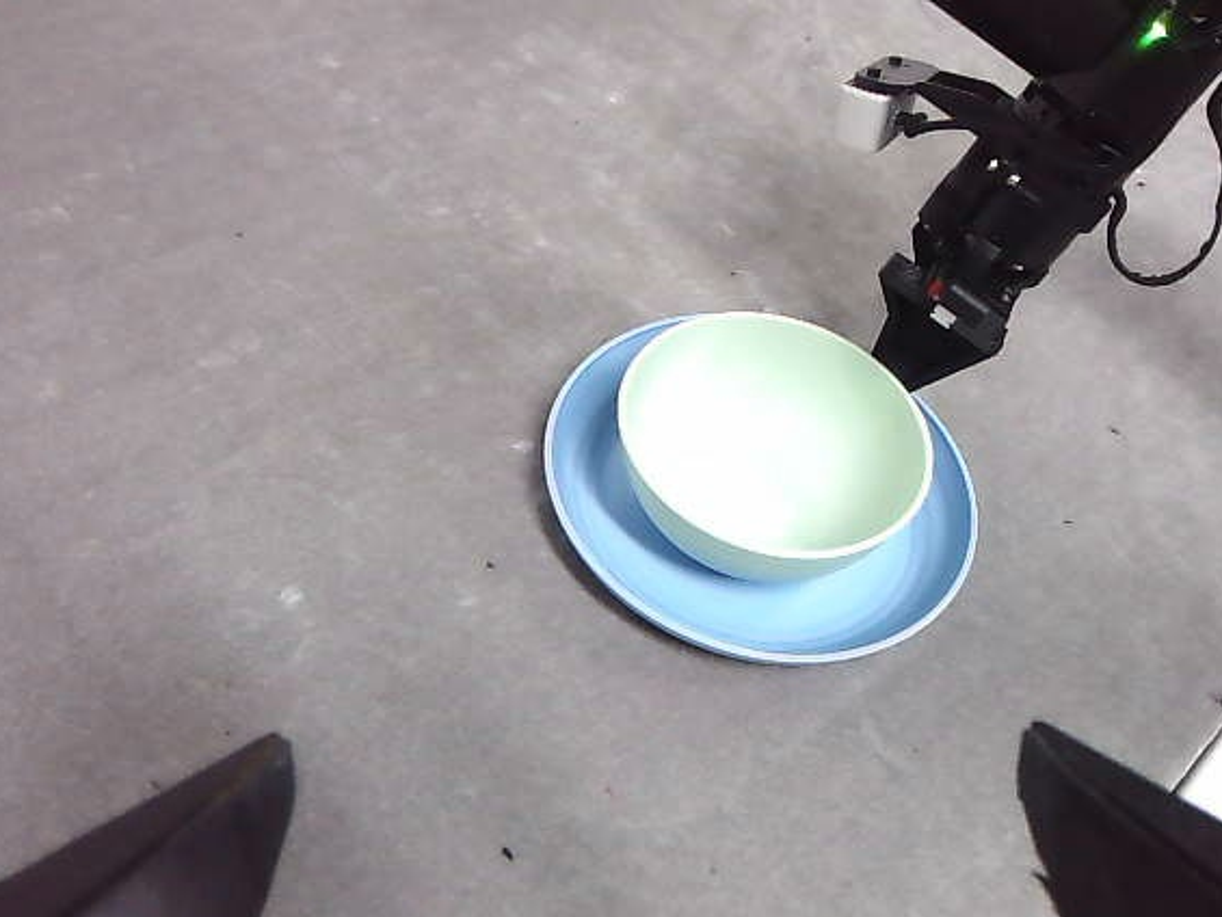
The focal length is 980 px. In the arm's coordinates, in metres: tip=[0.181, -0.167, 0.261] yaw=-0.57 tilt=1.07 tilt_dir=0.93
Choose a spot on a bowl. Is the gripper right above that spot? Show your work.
Bowl: pixel (777, 444)
Where the gripper would land: below the picture
Error right in the picture ≈ 0.088 m
Error up in the picture ≈ 0.288 m
Picture right, in the arm's axes = (cos(yaw), sin(yaw)) = (cos(-0.57), sin(-0.57)) = (0.842, -0.540)
Picture up, in the arm's axes = (-sin(yaw), cos(yaw)) = (0.540, 0.842)
Move = error right × picture right + error up × picture up = 0.088 × (0.842, -0.540) + 0.288 × (0.540, 0.842) = (0.230, 0.195) m
Goal = tip + move = (0.181, -0.167) + (0.230, 0.195) = (0.411, 0.028) m
Length of the move = √(0.230² + 0.195²) = 0.302 m
Lined up (within 0.02 m)? 0.302 ≥ 0.02, so no
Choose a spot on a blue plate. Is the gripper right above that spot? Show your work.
Blue plate: pixel (844, 615)
Where the gripper would land: below the picture
Error right in the picture ≈ 0.110 m
Error up in the picture ≈ 0.188 m
Picture right, in the arm's axes = (cos(yaw), sin(yaw)) = (cos(-0.57), sin(-0.57)) = (0.842, -0.540)
Picture up, in the arm's axes = (-sin(yaw), cos(yaw)) = (0.540, 0.842)
Move = error right × picture right + error up × picture up = 0.110 × (0.842, -0.540) + 0.188 × (0.540, 0.842) = (0.194, 0.099) m
Goal = tip + move = (0.181, -0.167) + (0.194, 0.099) = (0.375, -0.068) m
Length of the move = √(0.194² + 0.099²) = 0.218 m
Lined up (within 0.02 m)? 0.218 ≥ 0.02, so no
